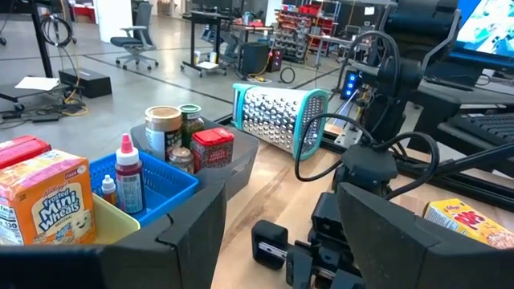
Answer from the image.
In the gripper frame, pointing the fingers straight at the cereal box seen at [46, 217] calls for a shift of 222 mm left and 98 mm down.
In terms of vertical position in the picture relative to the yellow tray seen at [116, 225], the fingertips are further up.
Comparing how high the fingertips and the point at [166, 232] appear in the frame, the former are higher.
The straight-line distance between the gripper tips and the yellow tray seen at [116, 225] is 273 mm.
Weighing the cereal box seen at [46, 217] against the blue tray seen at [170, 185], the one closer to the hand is the cereal box.
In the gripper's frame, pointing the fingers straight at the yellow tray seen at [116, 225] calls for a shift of 178 mm left and 135 mm down.
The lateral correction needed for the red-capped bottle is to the left.
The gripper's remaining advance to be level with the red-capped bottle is 218 mm.
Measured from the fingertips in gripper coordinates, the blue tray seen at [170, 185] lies 149 mm left, 139 mm down and 263 mm forward.
